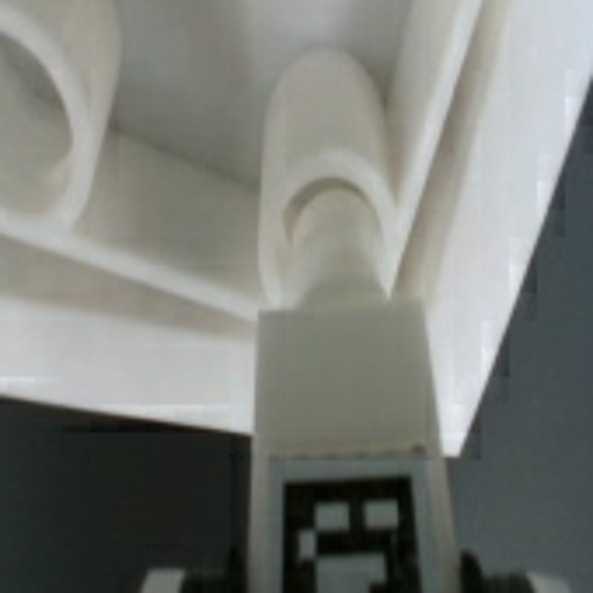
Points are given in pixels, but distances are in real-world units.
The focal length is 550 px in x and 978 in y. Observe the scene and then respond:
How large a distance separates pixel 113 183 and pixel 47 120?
0.057 ft

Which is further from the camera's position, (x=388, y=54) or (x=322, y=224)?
(x=388, y=54)

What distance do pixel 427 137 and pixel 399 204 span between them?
0.011m

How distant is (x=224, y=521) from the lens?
0.694 feet

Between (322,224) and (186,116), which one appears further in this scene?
(186,116)

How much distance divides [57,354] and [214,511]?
0.085 m

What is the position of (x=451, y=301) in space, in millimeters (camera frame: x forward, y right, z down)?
(131, 37, 1)

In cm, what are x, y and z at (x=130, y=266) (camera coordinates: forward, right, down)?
(13.0, -3.8, -0.4)

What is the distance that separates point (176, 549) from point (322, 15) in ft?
0.454

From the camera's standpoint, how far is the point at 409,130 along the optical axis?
0.395ft

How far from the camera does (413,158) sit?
0.119m

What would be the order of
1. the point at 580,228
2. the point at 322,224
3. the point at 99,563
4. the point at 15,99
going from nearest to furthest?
the point at 322,224 < the point at 15,99 < the point at 580,228 < the point at 99,563

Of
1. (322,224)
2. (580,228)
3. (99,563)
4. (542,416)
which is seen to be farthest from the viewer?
(99,563)

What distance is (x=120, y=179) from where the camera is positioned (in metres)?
0.136

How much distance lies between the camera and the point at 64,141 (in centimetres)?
13.4

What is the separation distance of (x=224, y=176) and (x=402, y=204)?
0.049 metres

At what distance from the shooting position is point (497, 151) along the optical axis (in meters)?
0.115

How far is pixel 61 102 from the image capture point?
13.7 cm

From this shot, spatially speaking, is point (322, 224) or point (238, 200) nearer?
point (322, 224)

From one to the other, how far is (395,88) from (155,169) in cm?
6.1

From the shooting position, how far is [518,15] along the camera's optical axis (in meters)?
0.103

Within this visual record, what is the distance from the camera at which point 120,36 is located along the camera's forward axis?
13.0cm

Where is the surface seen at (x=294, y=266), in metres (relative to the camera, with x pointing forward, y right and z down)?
(0.101, 0.000, -0.003)
